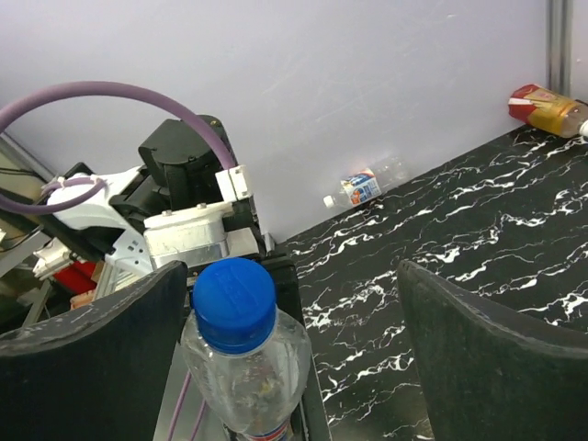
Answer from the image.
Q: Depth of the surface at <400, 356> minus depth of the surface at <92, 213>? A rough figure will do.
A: about 0.14 m
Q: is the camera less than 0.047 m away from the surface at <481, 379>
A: no
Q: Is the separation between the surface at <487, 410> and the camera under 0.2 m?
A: yes
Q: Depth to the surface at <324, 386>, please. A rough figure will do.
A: about 0.58 m
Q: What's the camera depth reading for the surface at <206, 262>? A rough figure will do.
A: about 0.20 m
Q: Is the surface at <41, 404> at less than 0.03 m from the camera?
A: no
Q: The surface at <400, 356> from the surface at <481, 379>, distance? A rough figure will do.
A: about 0.52 m
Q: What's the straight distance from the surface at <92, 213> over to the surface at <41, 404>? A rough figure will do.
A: about 0.40 m
